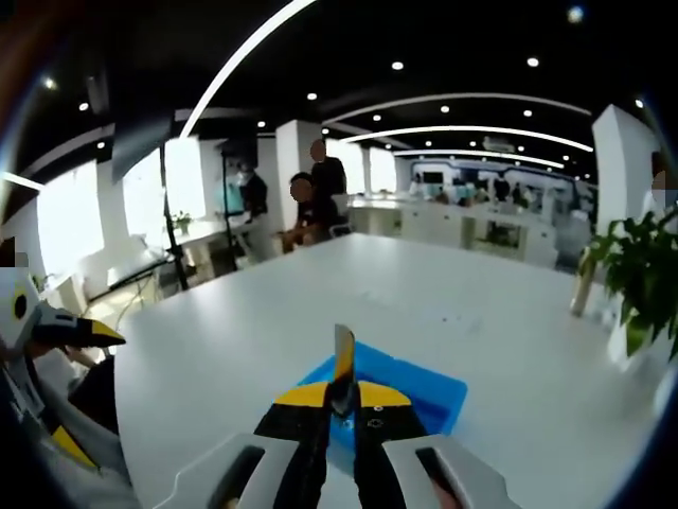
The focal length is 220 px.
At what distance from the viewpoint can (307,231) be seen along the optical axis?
2189mm

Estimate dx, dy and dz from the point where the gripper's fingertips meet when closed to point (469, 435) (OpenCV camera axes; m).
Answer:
(0.149, 0.136, 0.055)

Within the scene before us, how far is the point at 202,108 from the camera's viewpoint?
2.018 m

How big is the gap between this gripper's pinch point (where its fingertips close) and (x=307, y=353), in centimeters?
25.2

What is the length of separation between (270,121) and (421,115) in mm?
2829

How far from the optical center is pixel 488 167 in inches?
158.63

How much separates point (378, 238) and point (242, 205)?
3.916ft

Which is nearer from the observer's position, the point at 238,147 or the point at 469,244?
the point at 238,147

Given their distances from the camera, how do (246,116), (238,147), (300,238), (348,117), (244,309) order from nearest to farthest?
1. (244,309)
2. (238,147)
3. (300,238)
4. (246,116)
5. (348,117)

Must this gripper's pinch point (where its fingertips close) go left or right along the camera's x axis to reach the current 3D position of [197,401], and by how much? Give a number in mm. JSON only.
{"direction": "left", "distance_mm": 218}

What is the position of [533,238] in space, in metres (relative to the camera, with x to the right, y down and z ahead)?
(1.982, -0.332, 1.680)

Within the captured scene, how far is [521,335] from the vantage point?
0.327 metres

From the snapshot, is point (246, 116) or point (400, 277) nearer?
point (400, 277)

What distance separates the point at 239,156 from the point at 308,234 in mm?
1018

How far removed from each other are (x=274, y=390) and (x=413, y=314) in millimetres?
312

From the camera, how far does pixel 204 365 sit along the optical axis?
1.030 feet

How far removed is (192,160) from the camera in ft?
9.933

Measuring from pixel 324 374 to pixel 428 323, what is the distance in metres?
0.247

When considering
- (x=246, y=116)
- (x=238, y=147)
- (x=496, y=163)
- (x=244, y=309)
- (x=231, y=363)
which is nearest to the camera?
(x=231, y=363)

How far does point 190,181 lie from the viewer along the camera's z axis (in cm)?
312.3

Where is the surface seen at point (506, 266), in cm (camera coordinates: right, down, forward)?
(60.2, -1.2, 66.0)

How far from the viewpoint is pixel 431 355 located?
0.329 m

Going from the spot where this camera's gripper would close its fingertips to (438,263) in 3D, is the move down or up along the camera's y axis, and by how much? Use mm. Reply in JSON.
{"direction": "up", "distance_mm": 84}

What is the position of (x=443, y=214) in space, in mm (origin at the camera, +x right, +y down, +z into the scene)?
(1127, -616, 2269)

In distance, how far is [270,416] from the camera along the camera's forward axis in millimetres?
66

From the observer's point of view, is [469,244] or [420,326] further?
[469,244]

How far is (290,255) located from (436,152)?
5.514 meters
